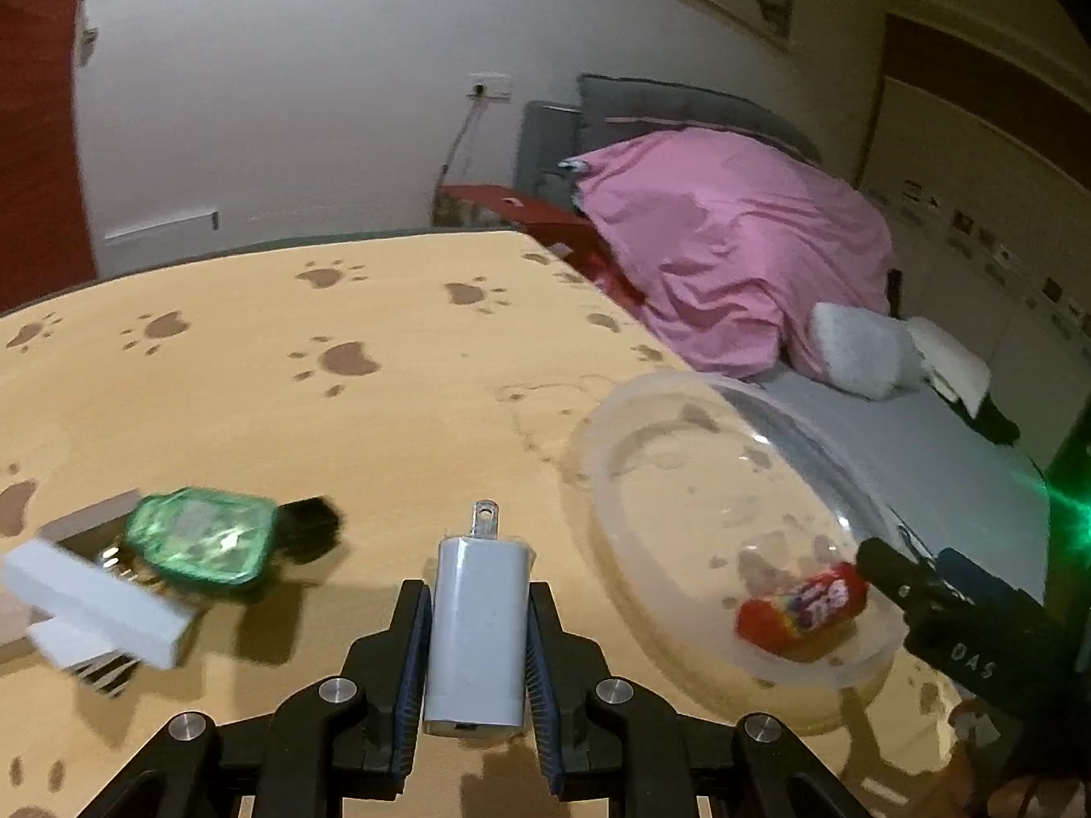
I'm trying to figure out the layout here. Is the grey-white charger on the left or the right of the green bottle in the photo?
right
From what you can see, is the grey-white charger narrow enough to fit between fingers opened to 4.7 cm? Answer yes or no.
Yes
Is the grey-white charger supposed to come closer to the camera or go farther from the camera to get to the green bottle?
farther
